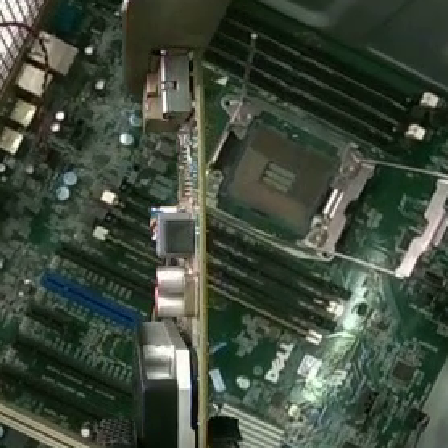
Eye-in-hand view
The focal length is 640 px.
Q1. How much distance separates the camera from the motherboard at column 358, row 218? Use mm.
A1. 388

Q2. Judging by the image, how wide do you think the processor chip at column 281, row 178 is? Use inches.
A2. 2.2

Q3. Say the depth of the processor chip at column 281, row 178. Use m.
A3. 0.386

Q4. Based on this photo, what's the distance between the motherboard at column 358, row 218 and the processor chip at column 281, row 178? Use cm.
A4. 5.4

